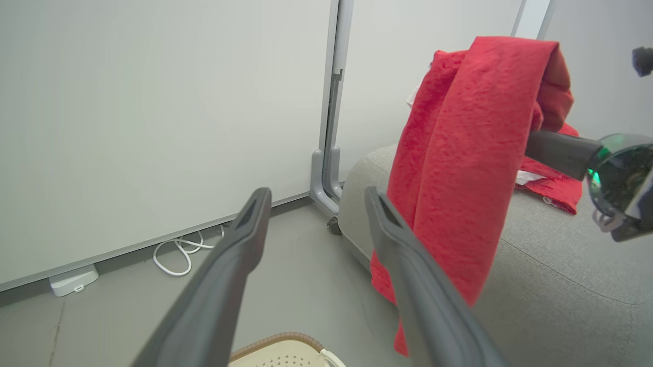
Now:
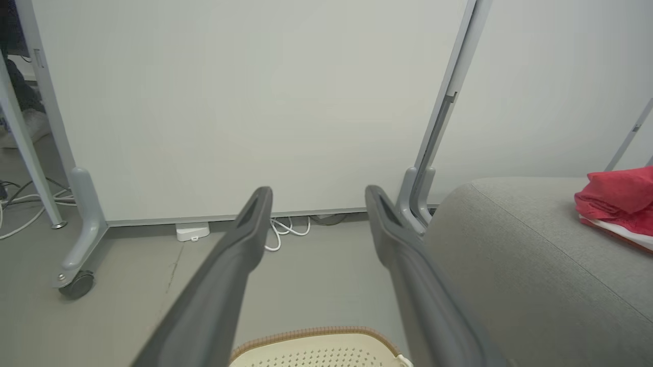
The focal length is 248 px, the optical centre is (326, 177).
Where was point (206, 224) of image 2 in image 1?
[91, 267]
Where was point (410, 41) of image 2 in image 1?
[282, 19]
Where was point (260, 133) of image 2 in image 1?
[127, 145]
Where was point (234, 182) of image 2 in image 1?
[110, 210]
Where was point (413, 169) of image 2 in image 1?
[318, 151]
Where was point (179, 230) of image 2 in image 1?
[55, 284]
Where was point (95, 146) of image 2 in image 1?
out of view
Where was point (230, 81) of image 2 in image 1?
[64, 89]
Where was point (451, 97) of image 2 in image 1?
[338, 75]
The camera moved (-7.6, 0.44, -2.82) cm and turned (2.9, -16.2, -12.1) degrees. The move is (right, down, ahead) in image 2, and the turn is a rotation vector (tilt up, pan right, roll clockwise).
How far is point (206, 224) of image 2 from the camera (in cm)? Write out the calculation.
Match in image 1: (91, 267)
Lens distortion: too large to triangulate
Depth ~ 76.6 cm
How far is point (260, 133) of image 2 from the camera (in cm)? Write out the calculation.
Match in image 1: (127, 145)
Lens distortion: too large to triangulate
Depth ~ 65.3 cm
